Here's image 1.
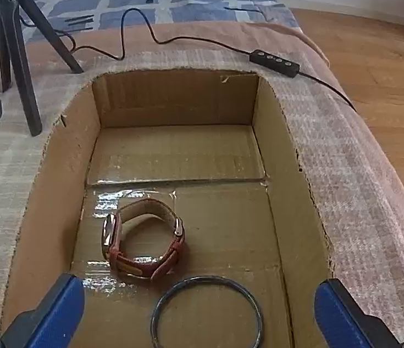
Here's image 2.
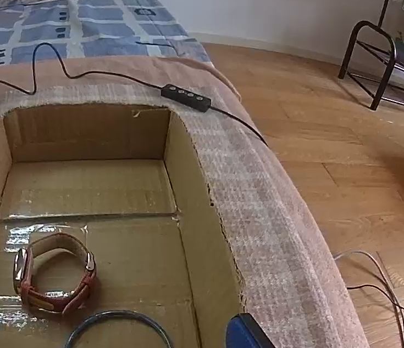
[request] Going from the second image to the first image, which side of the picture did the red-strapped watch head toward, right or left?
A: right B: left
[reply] A
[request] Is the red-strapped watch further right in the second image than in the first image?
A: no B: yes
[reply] A
